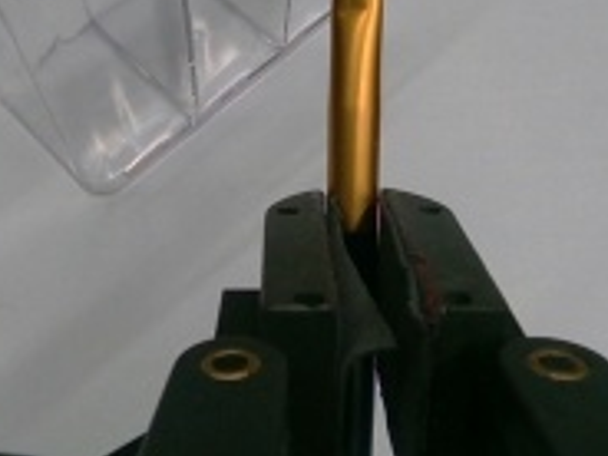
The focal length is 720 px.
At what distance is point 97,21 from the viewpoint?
0.536ft

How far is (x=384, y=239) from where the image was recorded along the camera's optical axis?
10.4 centimetres

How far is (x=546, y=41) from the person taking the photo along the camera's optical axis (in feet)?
0.880

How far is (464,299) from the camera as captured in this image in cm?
8.2

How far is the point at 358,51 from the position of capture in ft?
0.336

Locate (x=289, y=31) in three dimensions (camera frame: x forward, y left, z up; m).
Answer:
(0.249, 0.005, 0.068)

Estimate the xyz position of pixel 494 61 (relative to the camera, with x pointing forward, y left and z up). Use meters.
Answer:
(0.263, -0.069, 0.061)

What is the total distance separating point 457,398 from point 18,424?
160mm

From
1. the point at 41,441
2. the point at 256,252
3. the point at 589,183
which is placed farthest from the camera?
the point at 589,183

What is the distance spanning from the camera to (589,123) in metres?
0.257

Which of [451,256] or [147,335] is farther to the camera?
[147,335]

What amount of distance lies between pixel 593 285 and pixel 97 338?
0.514 feet

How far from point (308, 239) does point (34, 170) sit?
165mm

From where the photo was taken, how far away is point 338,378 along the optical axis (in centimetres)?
8.0

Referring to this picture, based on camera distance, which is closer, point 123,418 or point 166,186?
point 123,418

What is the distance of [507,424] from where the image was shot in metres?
0.073
